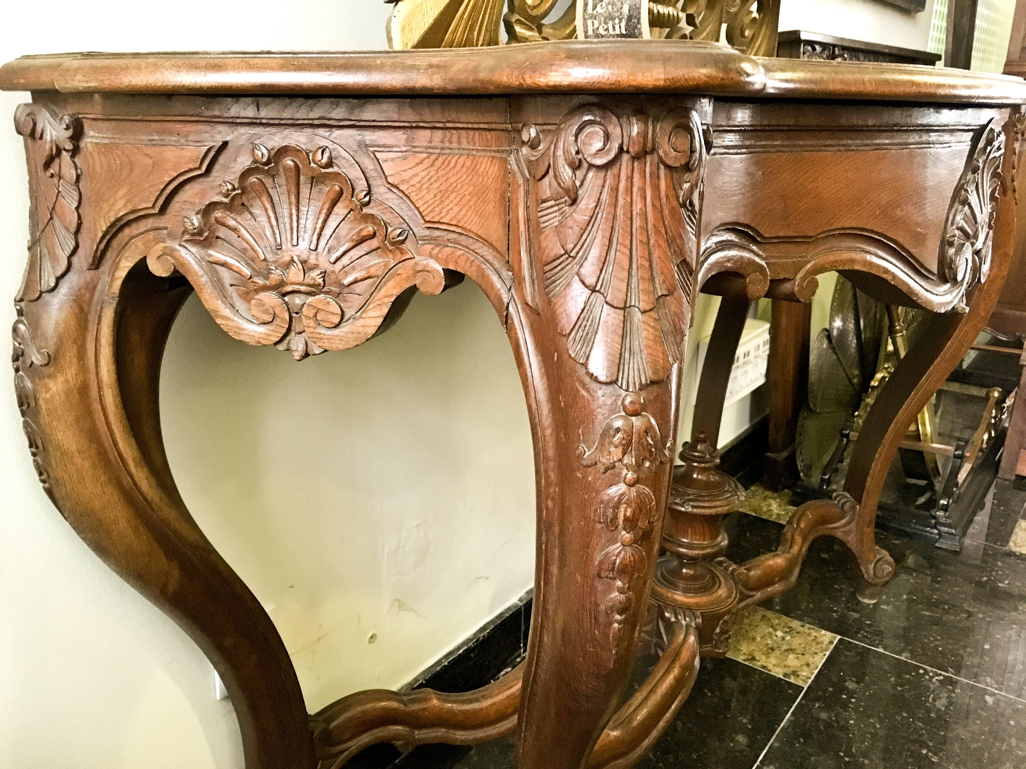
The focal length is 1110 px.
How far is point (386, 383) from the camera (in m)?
1.436
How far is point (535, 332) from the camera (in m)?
0.840
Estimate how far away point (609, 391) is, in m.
0.808
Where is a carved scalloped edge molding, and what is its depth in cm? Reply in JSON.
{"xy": [821, 261], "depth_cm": 101.2}
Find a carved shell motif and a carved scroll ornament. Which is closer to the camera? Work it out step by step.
Carved shell motif: pixel (620, 236), depth ≈ 79.2 cm
Carved scroll ornament: pixel (297, 256), depth ≈ 89.0 cm
Compare the depths: 79.2 < 89.0
Closer to the camera: carved shell motif
